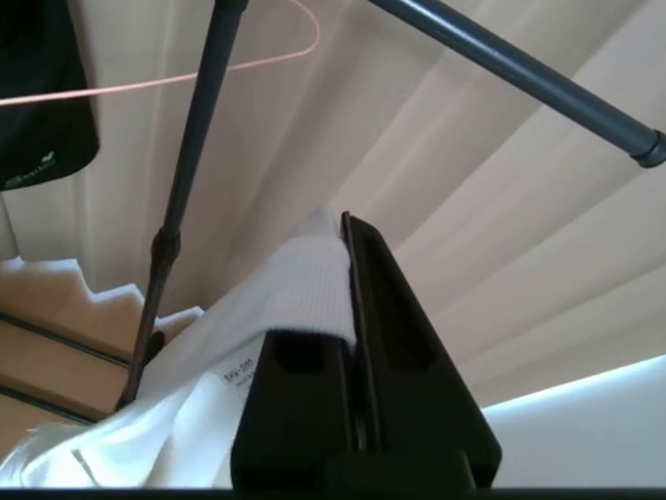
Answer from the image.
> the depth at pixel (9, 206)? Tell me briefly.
The camera sees pixel (9, 206) at a depth of 40.0 in.
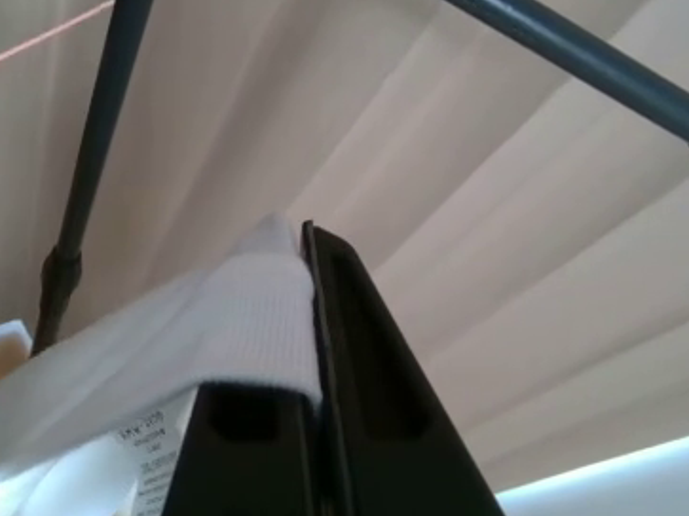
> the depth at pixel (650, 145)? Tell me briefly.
The camera sees pixel (650, 145) at a depth of 27.1 in.
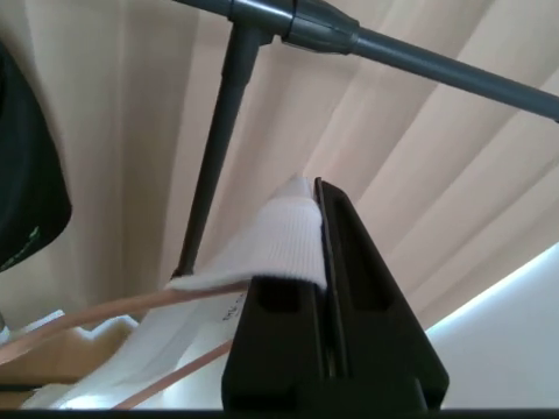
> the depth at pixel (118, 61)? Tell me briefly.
The camera sees pixel (118, 61) at a depth of 22.3 in.
